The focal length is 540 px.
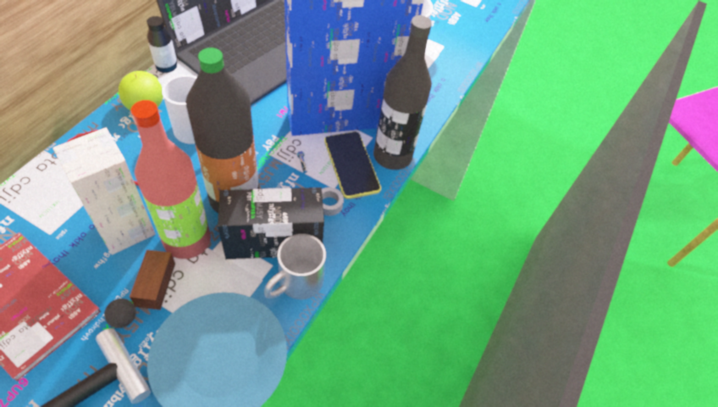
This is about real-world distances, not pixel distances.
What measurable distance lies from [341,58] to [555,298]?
2.000 ft

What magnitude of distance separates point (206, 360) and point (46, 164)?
1.552 feet

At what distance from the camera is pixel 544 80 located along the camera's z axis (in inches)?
101.99

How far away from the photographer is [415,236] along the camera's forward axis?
2.021 meters

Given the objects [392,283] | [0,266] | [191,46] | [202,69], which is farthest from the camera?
[392,283]

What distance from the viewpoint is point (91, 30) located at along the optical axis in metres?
1.060

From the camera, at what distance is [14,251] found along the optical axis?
84.0 centimetres

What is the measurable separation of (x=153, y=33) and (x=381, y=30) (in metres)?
0.459

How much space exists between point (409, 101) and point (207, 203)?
0.385 metres

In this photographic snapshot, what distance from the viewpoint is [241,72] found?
3.643ft

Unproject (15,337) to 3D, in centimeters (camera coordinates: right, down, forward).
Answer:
(-48.4, 18.9, 76.5)

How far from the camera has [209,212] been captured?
92.7 centimetres

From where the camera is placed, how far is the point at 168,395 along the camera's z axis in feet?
2.409

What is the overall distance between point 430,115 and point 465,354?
97.4cm

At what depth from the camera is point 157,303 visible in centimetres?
80.3

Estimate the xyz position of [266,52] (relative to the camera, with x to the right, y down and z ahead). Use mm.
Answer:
(-197, -319, 1151)

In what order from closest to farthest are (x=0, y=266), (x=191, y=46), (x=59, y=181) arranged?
(x=0, y=266), (x=59, y=181), (x=191, y=46)

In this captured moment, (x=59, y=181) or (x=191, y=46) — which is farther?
(x=191, y=46)

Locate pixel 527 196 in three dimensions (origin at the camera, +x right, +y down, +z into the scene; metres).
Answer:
(0.679, -0.029, 2.179)

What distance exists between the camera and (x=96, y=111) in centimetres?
103.2

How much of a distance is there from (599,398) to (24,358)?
5.353ft

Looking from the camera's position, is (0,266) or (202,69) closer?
(202,69)
